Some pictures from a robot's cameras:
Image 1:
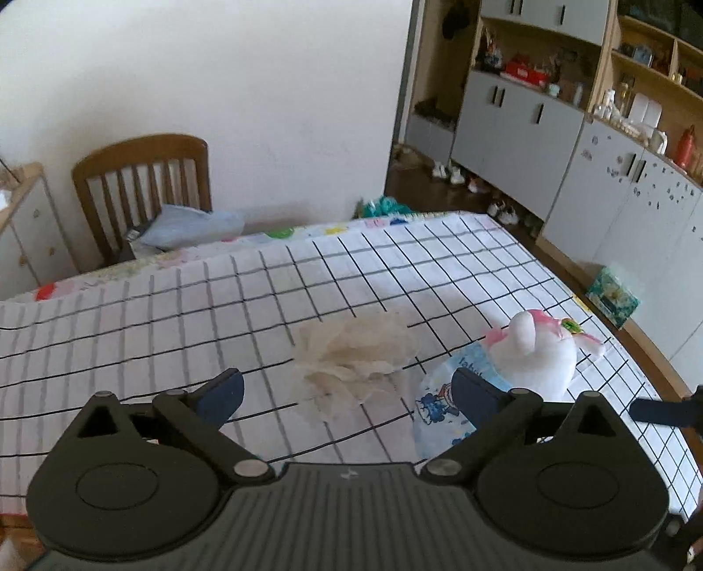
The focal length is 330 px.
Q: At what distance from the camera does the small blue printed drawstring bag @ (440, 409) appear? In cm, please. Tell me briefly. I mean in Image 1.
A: Around 29 cm.
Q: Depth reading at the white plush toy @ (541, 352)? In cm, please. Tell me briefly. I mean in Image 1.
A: The depth is 25 cm.
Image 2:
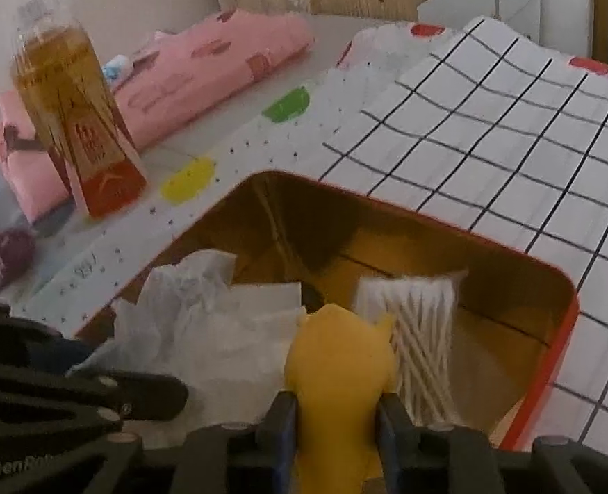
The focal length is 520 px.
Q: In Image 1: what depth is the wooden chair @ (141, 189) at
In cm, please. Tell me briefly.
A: 83 cm.
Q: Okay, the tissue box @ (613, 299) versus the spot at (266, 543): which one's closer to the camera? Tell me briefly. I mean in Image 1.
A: The closer one is the spot at (266, 543).
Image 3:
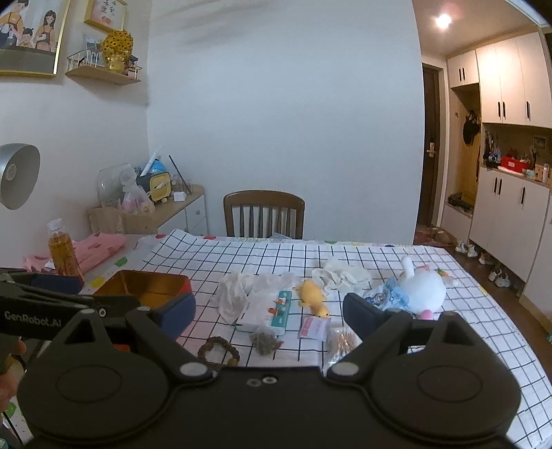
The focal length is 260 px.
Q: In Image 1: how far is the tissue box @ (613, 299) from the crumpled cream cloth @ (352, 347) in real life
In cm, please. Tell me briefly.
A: Looks like 193 cm.
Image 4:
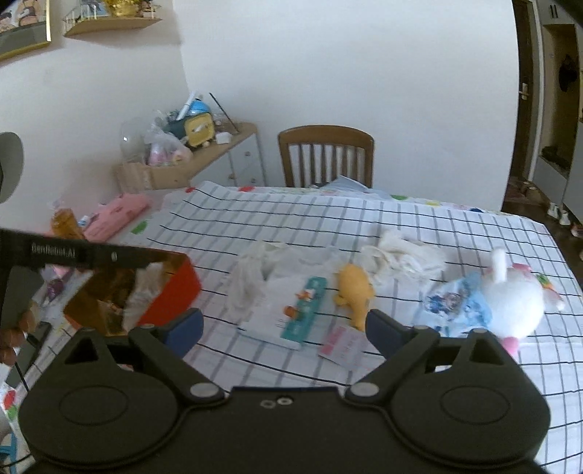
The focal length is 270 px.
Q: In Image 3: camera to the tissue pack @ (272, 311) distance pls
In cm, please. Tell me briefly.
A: The depth is 45 cm.
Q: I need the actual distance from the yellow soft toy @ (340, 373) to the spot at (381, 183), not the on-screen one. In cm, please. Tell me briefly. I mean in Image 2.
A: roughly 24 cm
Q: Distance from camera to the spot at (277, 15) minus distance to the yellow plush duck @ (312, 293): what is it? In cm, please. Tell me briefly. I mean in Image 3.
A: Around 56 cm deeper.
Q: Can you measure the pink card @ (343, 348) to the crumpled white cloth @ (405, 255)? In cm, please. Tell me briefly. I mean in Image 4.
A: Around 16 cm.
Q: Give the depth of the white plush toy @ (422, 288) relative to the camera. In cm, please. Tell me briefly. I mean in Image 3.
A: Approximately 41 cm.
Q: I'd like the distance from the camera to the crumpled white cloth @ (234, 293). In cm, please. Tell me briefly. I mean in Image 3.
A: 50 cm or so.
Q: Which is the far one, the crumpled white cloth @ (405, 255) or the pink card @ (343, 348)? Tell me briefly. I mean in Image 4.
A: the crumpled white cloth
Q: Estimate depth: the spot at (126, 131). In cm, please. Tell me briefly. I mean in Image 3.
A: Approximately 111 cm.
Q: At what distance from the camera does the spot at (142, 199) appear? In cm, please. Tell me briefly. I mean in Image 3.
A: The depth is 98 cm.
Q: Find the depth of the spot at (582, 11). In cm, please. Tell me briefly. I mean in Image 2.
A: It's roughly 94 cm from the lens.
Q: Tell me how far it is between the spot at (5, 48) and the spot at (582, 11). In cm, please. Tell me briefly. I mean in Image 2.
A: Looks like 109 cm.
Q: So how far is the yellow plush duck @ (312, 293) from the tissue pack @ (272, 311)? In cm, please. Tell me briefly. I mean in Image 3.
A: The distance is about 9 cm.
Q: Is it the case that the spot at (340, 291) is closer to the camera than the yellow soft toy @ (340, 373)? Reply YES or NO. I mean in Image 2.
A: NO
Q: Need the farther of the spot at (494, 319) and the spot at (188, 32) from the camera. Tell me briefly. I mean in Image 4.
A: It would be the spot at (188, 32).
